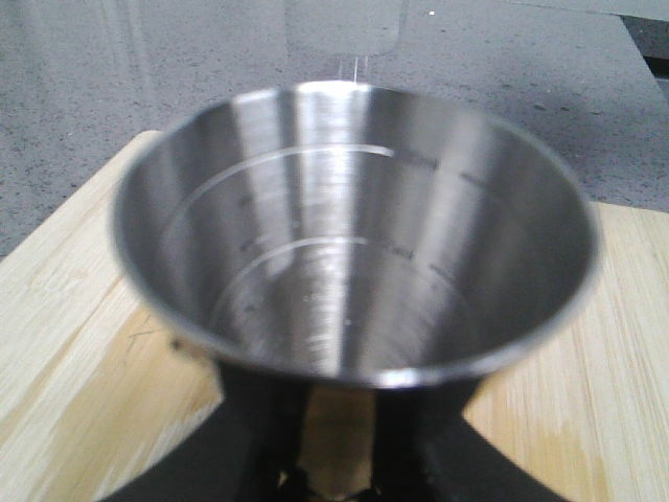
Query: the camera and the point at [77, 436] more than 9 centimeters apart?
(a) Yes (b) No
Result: (a)
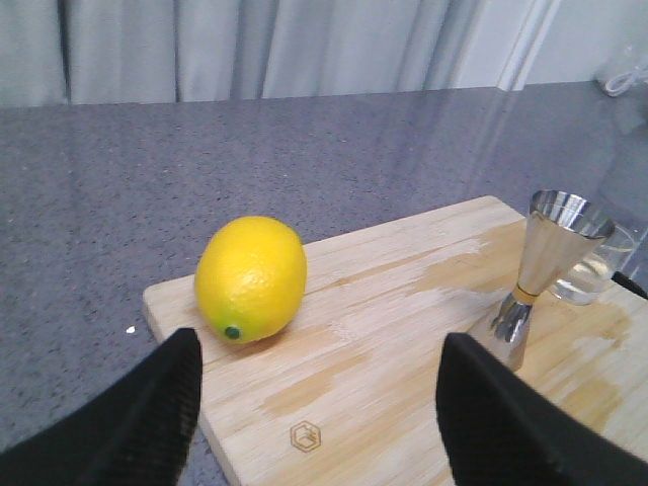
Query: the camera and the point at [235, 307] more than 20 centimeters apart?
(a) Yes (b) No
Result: (a)
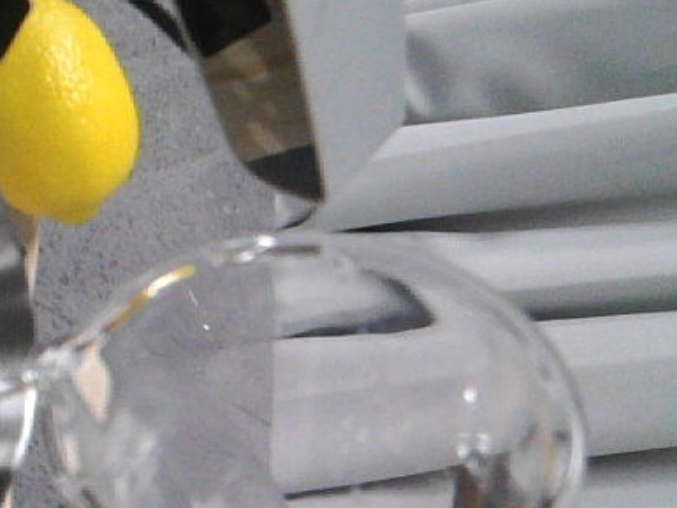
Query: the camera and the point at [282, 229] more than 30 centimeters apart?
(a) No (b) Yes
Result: (b)
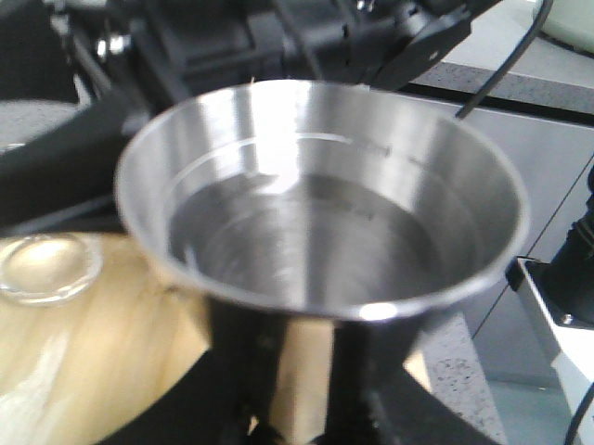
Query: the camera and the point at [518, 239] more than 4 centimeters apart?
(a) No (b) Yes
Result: (b)
